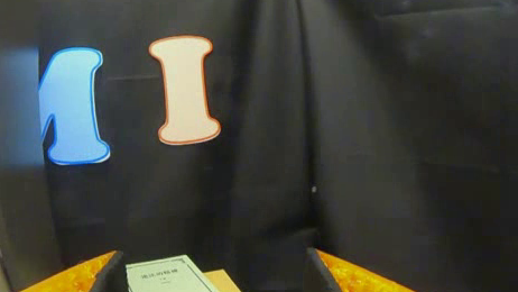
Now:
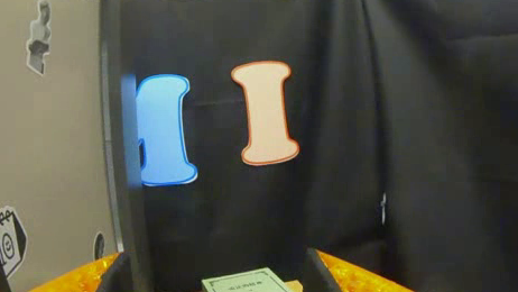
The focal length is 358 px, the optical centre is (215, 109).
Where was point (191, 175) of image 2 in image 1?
[103, 154]
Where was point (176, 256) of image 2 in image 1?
[85, 240]
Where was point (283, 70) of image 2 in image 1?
[204, 45]
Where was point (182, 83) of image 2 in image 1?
[95, 57]
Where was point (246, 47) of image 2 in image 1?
[165, 21]
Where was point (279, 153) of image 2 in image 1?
[199, 132]
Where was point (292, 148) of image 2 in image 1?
[212, 128]
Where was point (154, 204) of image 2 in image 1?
[61, 184]
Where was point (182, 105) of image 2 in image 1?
[94, 79]
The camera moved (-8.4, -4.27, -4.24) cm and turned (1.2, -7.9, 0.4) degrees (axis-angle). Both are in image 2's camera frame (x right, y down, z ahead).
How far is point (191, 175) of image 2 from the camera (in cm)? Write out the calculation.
Match in image 1: (103, 154)
Lens distortion: too large to triangulate
Depth ≈ 83.3 cm
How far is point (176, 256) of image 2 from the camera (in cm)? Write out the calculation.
Match in image 1: (85, 240)
Lens distortion: too large to triangulate
Depth ≈ 81.3 cm
